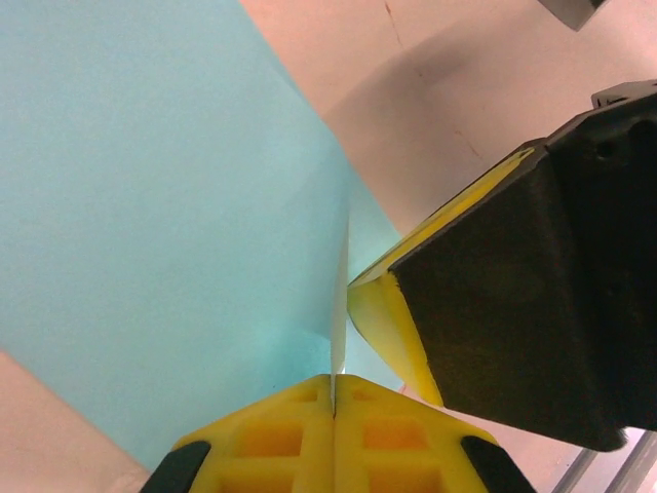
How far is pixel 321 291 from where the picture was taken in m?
0.125

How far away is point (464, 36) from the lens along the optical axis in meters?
0.146

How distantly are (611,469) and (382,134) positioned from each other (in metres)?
0.197

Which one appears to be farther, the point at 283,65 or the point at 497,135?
the point at 497,135

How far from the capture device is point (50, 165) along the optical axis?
0.308 feet

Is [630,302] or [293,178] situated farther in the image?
[293,178]

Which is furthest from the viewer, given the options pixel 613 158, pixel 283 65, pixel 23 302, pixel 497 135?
pixel 497 135

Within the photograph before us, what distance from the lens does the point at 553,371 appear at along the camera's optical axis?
0.244 feet

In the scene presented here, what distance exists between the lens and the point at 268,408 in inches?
2.94

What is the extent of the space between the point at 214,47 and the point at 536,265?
97 mm

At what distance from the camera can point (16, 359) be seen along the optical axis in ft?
0.302

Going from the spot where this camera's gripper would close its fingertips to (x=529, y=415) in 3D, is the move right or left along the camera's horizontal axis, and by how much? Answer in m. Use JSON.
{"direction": "right", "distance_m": 0.039}

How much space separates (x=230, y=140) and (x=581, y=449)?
0.658ft

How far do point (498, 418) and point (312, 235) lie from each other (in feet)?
0.225

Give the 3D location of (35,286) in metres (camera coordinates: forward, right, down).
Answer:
(0.093, -0.068, 0.009)

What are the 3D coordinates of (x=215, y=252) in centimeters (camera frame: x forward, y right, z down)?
(11.0, -3.1, 0.2)

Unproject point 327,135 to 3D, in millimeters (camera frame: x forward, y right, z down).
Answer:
(124, 0, -34)

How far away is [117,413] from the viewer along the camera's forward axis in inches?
3.98

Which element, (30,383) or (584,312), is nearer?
(584,312)

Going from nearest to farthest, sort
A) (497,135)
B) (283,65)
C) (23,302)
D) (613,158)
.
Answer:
(613,158) → (23,302) → (283,65) → (497,135)

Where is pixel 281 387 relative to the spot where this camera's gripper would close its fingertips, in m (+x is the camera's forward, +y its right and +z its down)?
(0.026, -0.016, 0.007)

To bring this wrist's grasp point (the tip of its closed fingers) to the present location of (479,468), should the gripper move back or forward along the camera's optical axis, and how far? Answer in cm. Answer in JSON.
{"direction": "back", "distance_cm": 3.8}

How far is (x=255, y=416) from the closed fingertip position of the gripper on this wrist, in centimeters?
2.7

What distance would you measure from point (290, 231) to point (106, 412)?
0.067 metres

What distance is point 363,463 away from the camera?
2.28 inches

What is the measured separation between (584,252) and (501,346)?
2.3cm

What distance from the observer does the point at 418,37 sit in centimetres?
13.7
